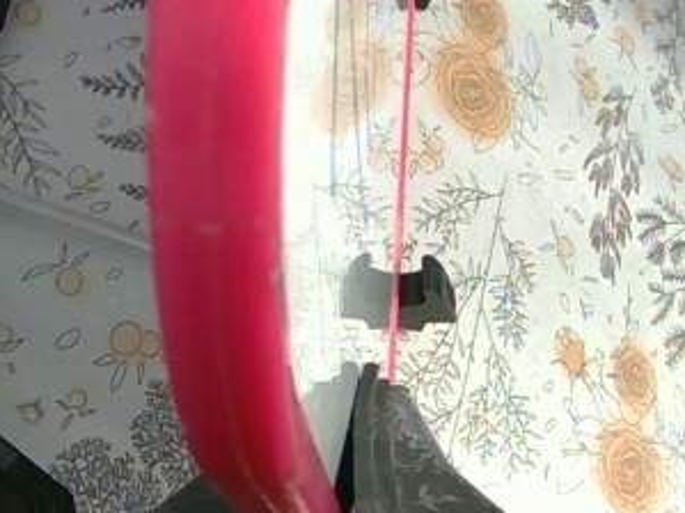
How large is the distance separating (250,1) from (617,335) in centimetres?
39.0

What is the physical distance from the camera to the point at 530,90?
44.2cm

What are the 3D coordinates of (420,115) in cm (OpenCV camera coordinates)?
(3.1, -5.6, 39.8)

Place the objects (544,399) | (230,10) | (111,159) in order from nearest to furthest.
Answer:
(230,10) → (111,159) → (544,399)

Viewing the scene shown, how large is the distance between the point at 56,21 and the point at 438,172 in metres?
0.16

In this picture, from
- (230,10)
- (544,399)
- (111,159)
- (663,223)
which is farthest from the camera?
(663,223)

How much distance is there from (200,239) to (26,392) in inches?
9.13

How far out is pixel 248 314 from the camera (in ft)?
0.22

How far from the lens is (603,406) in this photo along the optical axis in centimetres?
40.8

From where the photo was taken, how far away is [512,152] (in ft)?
1.39

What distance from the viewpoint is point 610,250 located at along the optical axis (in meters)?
0.44

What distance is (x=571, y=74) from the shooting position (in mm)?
463

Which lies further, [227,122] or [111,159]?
[111,159]

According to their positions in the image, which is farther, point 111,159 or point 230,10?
point 111,159

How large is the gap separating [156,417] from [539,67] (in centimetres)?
25.1

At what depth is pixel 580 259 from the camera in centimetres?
42.8

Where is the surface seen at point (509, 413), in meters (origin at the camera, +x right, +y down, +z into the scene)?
(0.065, 0.061, 0.379)

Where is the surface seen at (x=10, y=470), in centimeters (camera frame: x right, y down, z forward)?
(-7.4, 4.8, 21.8)

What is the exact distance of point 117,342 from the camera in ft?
0.97

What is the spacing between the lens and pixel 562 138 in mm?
446

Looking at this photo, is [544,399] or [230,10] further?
[544,399]

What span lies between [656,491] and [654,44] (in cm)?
23.2

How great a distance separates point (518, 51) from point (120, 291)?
0.23m
